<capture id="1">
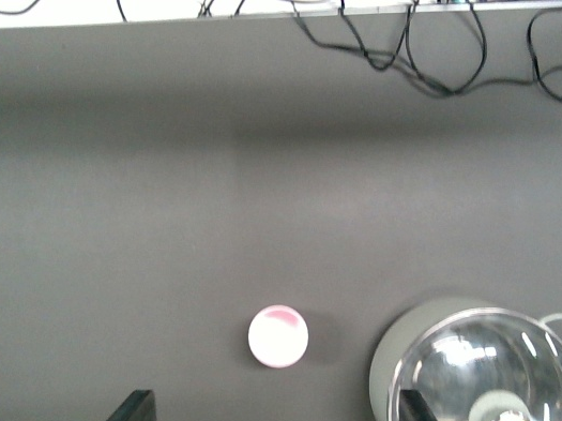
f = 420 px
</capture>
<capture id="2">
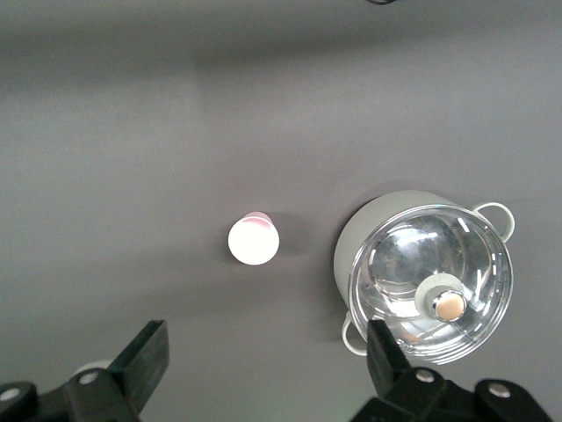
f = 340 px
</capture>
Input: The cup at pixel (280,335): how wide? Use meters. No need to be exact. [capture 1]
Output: 0.08
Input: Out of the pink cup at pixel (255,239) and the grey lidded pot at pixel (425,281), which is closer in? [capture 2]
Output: grey lidded pot
